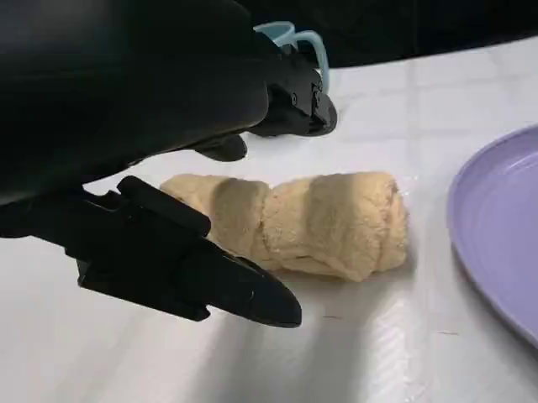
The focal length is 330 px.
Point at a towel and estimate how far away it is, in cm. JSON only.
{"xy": [313, 222], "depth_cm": 17.7}
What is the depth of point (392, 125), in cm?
31.5
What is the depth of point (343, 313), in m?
0.190
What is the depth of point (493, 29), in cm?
62.0
